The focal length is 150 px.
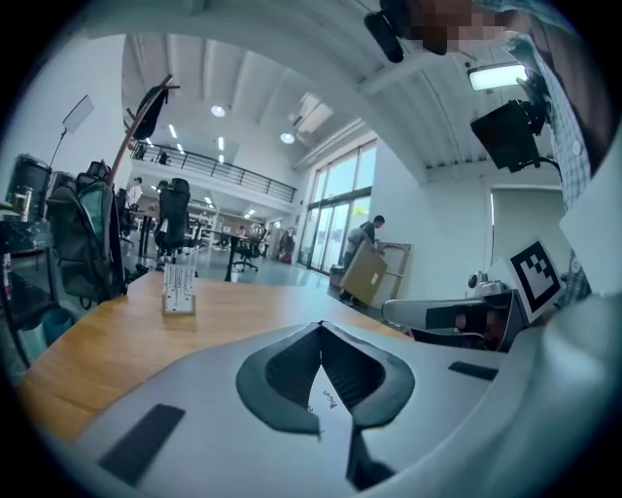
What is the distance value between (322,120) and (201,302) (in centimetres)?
549.6

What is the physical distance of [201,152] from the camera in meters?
3.881

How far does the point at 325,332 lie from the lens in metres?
0.097

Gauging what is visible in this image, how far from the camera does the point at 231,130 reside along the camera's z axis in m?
3.955

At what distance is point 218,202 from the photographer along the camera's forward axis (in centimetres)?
479.0

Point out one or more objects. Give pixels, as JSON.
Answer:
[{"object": "white book", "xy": [326, 393]}, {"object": "stand", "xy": [180, 288]}]

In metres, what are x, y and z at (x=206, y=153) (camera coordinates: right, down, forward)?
(-3.942, -3.450, 3.987)

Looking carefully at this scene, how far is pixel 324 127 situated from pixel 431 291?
5.449 m

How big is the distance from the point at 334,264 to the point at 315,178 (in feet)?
11.639

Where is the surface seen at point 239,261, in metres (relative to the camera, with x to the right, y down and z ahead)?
(-1.828, 0.276, 3.250)

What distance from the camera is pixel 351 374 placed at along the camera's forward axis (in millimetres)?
68

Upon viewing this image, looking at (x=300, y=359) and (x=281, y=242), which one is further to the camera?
(x=281, y=242)

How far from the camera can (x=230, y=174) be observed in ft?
15.333

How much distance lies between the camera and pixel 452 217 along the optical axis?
1.893m

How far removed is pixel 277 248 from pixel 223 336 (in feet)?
17.073

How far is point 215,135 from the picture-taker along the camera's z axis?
149.32 inches

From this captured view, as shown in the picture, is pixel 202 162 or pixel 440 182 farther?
pixel 202 162

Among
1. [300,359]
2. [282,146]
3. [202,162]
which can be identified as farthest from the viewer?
[282,146]
